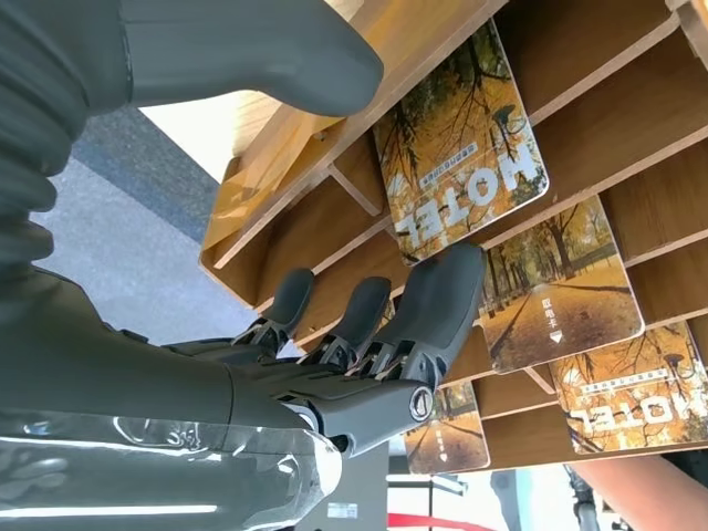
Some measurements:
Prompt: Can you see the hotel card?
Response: yes

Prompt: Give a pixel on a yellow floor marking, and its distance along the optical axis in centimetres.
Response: not in view

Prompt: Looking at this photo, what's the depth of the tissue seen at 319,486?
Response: no tissue visible

